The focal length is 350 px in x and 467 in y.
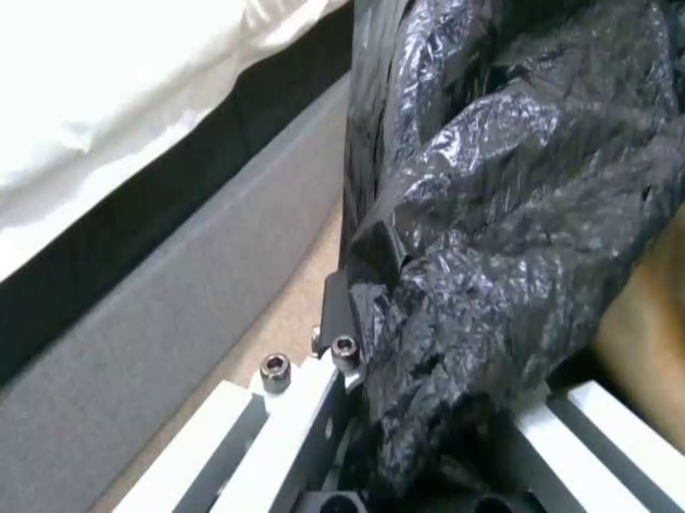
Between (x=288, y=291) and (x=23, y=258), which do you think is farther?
(x=288, y=291)

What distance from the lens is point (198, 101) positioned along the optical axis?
0.42m

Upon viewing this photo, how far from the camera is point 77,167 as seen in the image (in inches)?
12.66

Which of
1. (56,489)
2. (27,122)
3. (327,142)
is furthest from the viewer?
(327,142)

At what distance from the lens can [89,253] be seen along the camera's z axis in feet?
1.24

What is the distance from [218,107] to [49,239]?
0.832ft

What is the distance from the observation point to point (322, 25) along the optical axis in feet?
2.28

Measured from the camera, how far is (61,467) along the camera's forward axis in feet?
1.30

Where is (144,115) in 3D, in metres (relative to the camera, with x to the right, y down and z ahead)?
(-0.208, -0.114, 0.364)

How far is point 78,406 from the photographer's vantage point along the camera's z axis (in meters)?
0.40

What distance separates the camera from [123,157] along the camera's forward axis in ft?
1.18

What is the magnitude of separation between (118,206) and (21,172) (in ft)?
0.39

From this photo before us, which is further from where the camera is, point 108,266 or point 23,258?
point 108,266

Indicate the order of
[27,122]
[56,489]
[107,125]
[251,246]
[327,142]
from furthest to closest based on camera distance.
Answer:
1. [327,142]
2. [251,246]
3. [56,489]
4. [107,125]
5. [27,122]

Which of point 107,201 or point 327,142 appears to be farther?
point 327,142

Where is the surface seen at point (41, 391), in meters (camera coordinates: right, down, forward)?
(-0.317, 0.103, 0.366)

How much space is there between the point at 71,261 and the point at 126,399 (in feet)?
0.50

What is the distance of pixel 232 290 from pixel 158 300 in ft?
0.38

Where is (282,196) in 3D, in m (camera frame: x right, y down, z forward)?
(-0.108, -0.086, 0.621)

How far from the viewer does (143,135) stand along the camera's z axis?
0.37 meters

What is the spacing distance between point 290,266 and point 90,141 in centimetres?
37.0

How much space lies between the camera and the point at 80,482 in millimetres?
418

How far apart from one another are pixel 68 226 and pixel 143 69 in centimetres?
14.2
